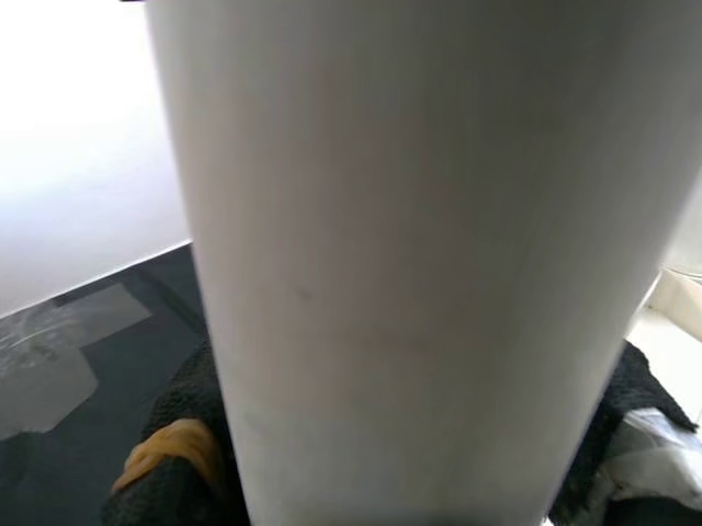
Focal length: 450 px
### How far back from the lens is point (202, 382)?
6.5 cm

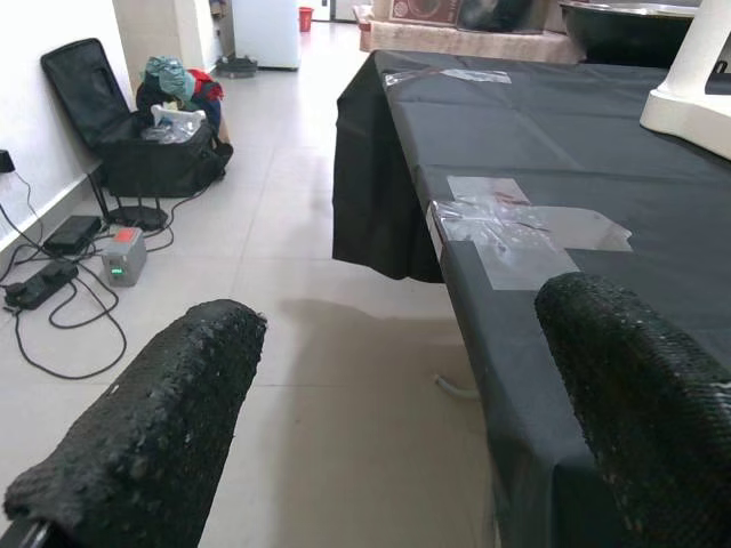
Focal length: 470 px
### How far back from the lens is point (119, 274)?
128.6 cm

